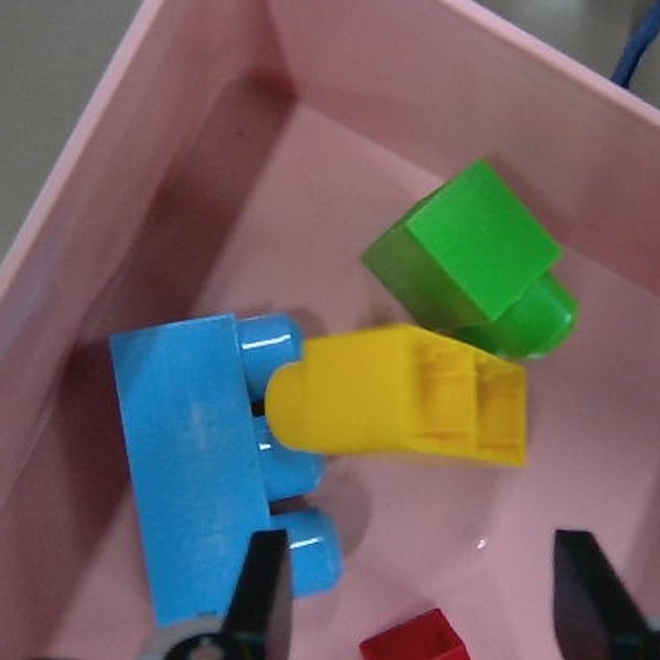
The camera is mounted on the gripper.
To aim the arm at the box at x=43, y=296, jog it 9.3 cm left and 5.0 cm up.
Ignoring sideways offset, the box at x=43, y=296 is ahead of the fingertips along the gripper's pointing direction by 4.0 cm.
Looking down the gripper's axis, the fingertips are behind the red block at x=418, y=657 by 8.6 cm.
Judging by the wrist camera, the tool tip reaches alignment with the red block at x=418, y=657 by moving down.
